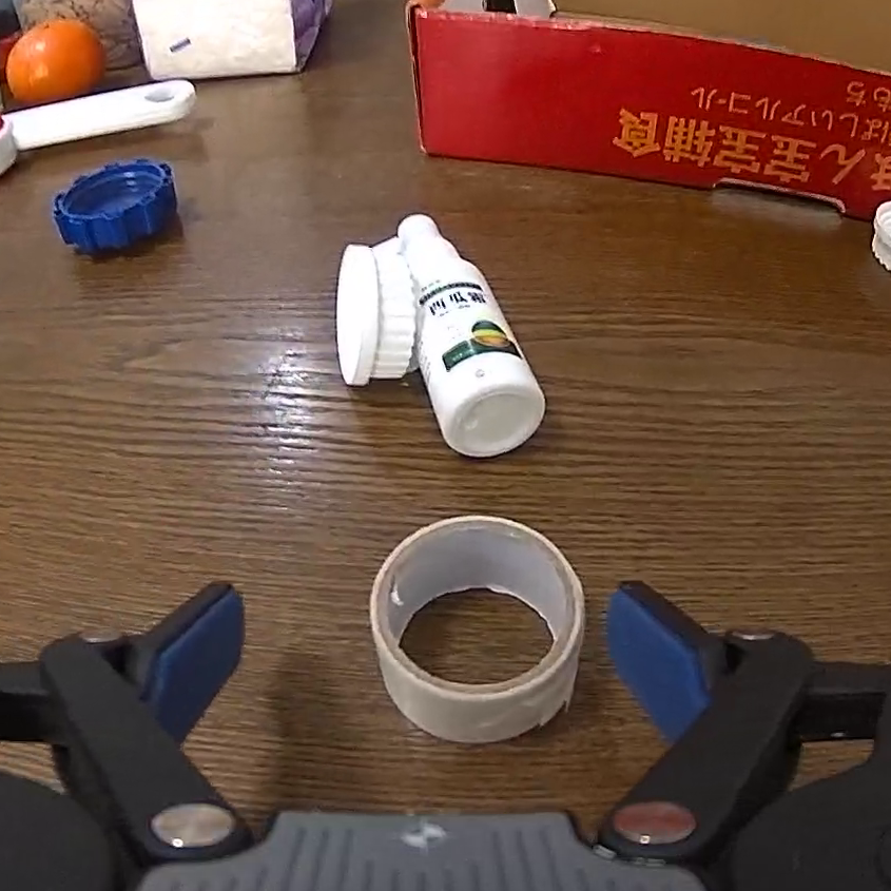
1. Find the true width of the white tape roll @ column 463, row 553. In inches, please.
1.7 inches.
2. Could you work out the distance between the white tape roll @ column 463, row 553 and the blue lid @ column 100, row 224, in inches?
8.2 inches.
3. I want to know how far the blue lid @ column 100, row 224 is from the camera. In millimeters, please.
292 millimeters.
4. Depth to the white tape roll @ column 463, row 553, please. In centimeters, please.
17.9 centimeters.
